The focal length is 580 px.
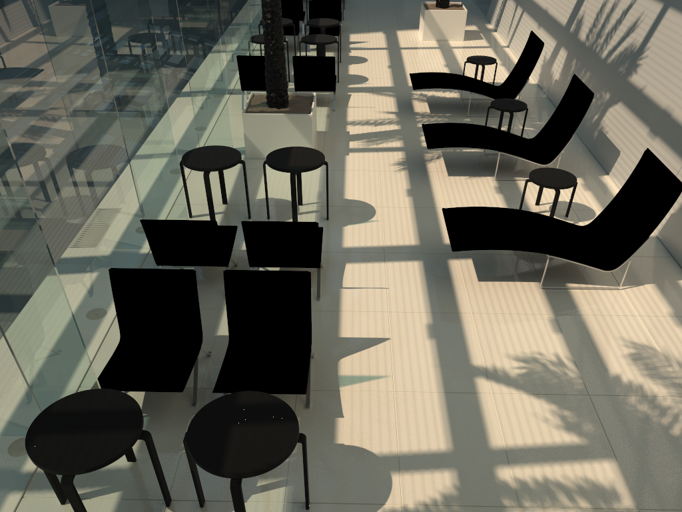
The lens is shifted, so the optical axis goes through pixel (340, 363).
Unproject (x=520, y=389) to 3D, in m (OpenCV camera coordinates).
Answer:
(1.53, 0.21, 4.94)

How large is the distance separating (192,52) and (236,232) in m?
2.90

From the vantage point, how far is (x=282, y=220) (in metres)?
7.18

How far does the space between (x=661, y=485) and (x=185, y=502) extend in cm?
341

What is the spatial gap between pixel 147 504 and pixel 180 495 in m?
0.23

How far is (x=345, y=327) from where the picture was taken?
5.56 metres

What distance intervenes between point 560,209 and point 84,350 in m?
6.05

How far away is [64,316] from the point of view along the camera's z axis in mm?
3730

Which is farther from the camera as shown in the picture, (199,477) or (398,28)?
(398,28)

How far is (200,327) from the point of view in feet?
16.2

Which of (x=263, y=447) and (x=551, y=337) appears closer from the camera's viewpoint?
(x=263, y=447)

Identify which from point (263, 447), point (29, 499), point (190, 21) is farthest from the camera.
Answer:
point (190, 21)

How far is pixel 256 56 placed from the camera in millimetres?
9635

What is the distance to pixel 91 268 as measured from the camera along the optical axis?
5.13 m

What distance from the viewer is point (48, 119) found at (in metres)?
4.36

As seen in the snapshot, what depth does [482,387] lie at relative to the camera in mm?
4953

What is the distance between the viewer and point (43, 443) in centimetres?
345

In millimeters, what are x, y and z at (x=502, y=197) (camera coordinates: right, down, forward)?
(2141, -2213, 7696)

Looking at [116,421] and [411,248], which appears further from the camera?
[411,248]

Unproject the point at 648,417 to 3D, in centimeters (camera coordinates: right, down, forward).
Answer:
(249, 43, 470)

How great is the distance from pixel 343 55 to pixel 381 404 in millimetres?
10936

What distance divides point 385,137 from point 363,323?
493cm

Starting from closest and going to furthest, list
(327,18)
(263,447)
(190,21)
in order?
(263,447) → (190,21) → (327,18)
